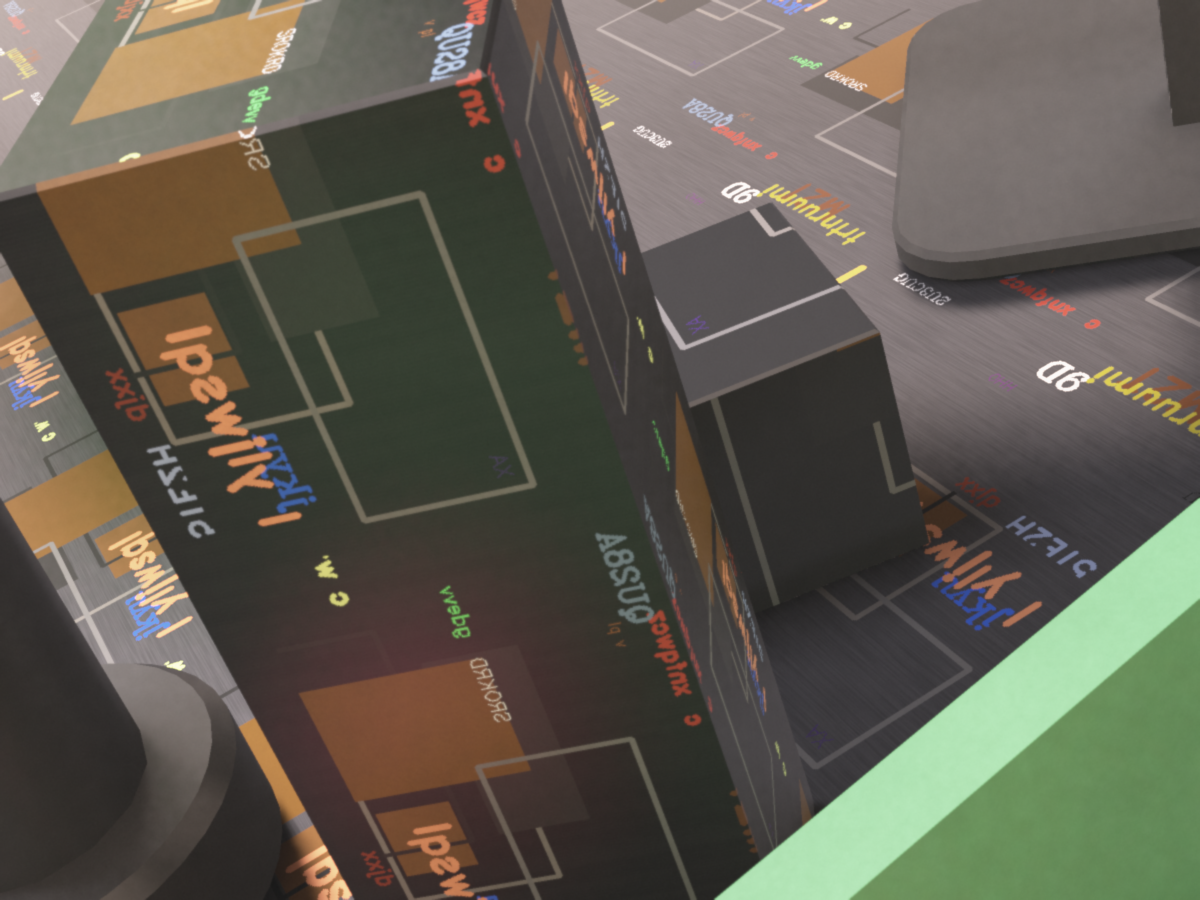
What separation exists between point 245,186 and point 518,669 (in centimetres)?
8.6

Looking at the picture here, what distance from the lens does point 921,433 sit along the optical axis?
1.561ft

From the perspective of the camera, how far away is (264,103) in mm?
229

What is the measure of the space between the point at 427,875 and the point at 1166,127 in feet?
1.15

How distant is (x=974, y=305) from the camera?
516 millimetres

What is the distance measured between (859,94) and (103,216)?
17.51 inches

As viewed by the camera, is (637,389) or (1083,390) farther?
(1083,390)

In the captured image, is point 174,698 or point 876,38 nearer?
point 174,698

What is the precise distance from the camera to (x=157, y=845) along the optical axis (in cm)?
38.0

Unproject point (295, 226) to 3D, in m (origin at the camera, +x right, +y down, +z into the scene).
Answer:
(-0.038, -0.028, 0.231)

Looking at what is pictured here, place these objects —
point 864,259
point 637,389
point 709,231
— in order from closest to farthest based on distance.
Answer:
point 637,389
point 709,231
point 864,259

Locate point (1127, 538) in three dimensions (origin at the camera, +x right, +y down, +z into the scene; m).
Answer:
(0.121, 0.020, 0.423)

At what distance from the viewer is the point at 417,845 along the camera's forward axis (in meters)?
0.30

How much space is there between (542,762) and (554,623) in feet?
0.10

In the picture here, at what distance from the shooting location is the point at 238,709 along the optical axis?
0.47 meters

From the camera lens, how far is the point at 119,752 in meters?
0.39

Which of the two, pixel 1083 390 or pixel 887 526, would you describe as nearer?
pixel 887 526

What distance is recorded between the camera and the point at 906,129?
23.12 inches

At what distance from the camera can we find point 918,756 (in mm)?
225

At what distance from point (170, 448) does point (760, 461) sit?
18.8 centimetres

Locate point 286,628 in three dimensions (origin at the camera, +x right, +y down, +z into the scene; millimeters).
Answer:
(-46, 26, 271)

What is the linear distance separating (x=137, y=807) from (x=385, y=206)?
207 millimetres

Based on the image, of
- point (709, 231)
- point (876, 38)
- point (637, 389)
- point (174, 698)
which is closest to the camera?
point (637, 389)
